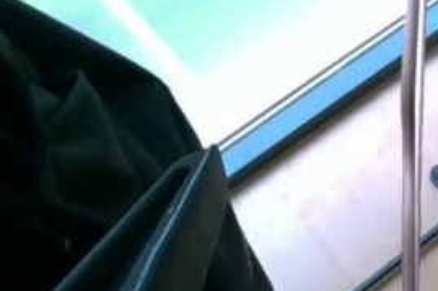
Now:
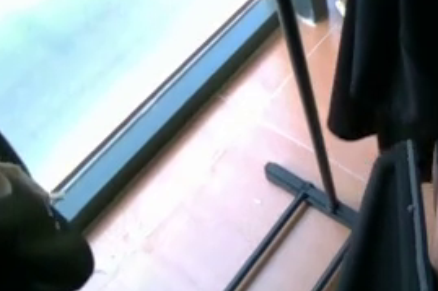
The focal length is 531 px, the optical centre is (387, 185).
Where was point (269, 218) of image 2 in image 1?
[424, 222]
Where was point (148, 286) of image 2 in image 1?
[295, 252]
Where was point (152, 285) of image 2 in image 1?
[298, 252]
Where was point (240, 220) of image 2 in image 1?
[394, 214]
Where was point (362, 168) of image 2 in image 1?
out of view
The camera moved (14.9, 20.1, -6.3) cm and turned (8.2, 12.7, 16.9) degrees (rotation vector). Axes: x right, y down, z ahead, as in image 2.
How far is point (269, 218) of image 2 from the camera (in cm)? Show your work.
Match in image 1: (424, 222)
Lens distortion: small
With the camera's turn undone = (424, 222) rotated by (-8.2, -12.7, -16.9) degrees = (328, 304)
Parallax in y = 304 − 218 = 86 px
Pixels from centre = 304 − 185 = 119 px
Depth = (focal length × move down − pixels from centre × move ahead) / parallax = (531 × 20.1 − 119 × (-6.3)) / 86 = (10673.1 − (-749.7)) / 86 = 11422.8 / 86 = 132.8 cm
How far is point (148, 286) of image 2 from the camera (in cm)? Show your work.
Match in image 1: (295, 252)
Lens distortion: small
With the camera's turn undone = (295, 252) rotated by (-8.2, -12.7, -16.9) degrees = (201, 382)
Parallax in y = 382 − 286 = 96 px
Pixels from centre = 382 − 185 = 197 px
Depth = (focal length × move down − pixels from centre × move ahead) / parallax = (531 × 20.1 − 197 × (-6.3)) / 96 = (10673.1 − (-1241.1)) / 96 = 11914.2 / 96 = 124.1 cm
